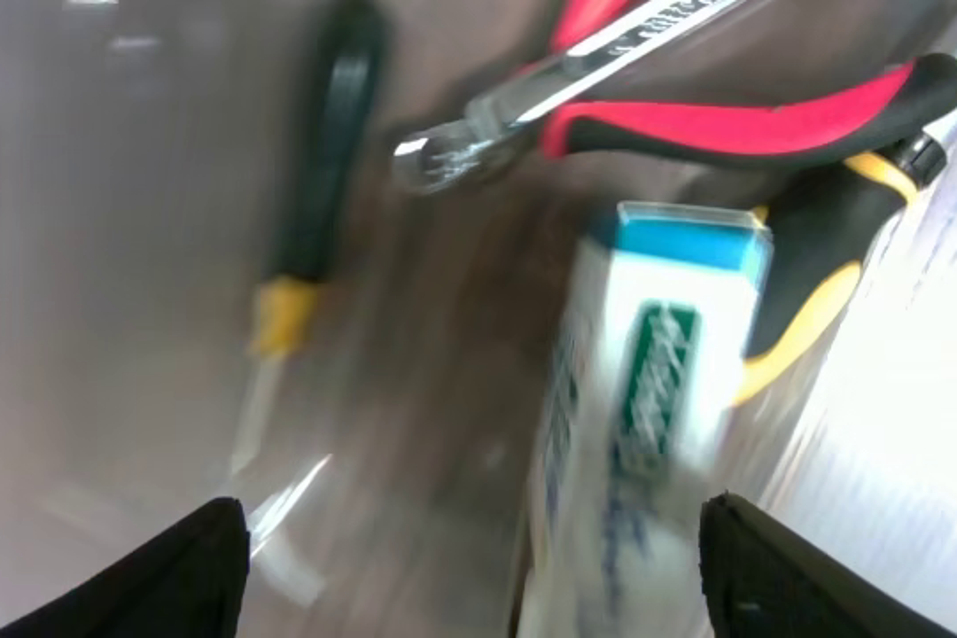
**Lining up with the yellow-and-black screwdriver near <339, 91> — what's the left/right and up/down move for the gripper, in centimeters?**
4.1 to the left, 5.9 up

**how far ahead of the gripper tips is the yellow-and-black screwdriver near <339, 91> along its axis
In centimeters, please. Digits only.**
9.8

